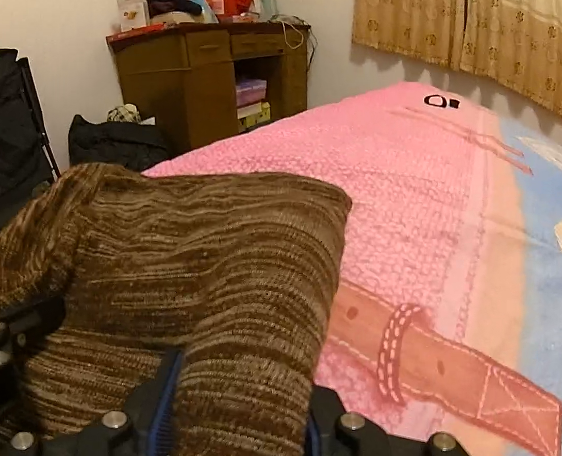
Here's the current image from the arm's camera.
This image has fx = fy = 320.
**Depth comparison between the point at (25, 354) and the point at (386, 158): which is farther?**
The point at (386, 158).

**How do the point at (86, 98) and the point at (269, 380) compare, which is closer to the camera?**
The point at (269, 380).

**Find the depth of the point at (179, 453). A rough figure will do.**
60 millimeters.

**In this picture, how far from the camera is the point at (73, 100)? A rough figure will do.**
1271 millimeters.

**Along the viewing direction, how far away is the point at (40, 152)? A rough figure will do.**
1039 millimeters.

